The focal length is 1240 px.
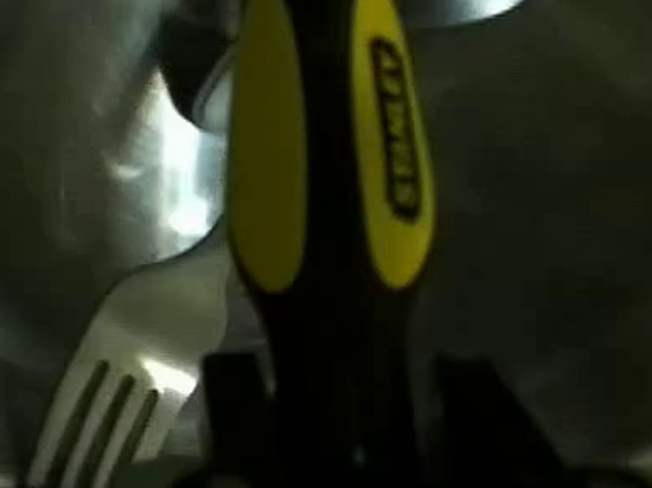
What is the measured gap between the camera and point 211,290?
26.2cm

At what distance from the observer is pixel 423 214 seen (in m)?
0.164

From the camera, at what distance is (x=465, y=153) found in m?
0.262

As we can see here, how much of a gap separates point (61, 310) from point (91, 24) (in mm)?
59

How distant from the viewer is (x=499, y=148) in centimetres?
26.1

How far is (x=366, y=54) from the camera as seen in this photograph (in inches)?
6.68

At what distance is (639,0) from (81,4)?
0.344 feet

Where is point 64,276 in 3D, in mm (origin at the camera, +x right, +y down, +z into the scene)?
(-54, 7, 250)

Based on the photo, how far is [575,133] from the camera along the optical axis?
25.6 centimetres

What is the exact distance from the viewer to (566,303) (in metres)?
0.259

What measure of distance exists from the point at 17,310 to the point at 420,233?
0.375 feet

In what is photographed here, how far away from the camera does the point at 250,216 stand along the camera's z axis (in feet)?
0.543

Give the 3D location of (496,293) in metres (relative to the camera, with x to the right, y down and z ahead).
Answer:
(0.034, 0.010, 0.262)

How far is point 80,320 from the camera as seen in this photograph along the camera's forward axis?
25.4cm

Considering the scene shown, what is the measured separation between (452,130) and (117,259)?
73 mm

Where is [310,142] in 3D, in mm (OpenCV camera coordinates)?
(-2, -13, 164)
